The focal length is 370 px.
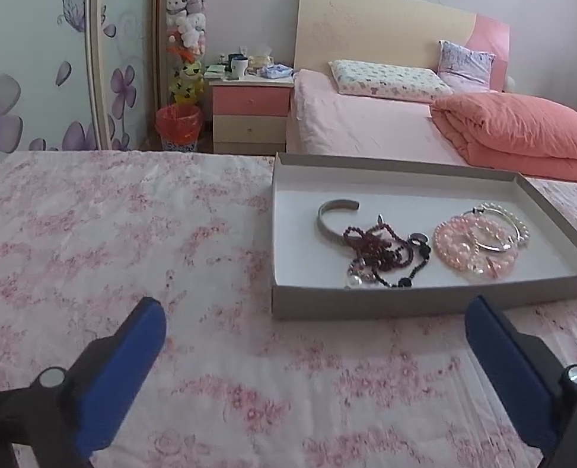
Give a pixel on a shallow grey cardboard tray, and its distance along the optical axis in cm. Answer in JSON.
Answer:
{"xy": [437, 303], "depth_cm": 24.9}

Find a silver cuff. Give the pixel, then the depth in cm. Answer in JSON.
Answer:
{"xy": [333, 217], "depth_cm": 36.1}

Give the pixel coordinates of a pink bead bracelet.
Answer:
(472, 252)

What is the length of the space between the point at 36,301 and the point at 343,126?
4.368ft

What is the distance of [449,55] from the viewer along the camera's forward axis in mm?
1905

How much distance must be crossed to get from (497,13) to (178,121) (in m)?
2.216

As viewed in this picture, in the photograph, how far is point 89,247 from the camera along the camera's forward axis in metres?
0.299

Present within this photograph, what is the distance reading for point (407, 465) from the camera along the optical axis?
0.555 feet

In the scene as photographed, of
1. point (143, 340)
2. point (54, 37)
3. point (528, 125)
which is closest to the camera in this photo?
point (143, 340)

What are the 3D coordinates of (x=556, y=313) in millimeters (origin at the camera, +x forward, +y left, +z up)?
(259, -239, -78)

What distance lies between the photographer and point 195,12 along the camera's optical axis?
67.72 inches

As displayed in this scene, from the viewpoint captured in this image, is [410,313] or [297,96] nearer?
[410,313]

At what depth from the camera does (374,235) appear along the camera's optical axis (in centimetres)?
32.8

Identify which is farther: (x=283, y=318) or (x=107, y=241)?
(x=107, y=241)

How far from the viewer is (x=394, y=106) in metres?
1.663

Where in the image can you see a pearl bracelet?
(525,234)

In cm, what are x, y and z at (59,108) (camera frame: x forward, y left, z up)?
(108.2, 84.7, 43.2)

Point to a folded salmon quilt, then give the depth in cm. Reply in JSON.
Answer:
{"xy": [520, 134], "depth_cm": 108.9}

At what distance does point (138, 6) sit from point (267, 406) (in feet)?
6.690

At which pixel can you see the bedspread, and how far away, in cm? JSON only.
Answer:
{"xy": [81, 264], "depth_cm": 28.0}

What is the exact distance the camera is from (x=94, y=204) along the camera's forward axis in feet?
1.162

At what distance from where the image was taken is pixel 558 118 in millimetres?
1114

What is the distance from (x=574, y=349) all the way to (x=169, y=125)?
6.452 feet
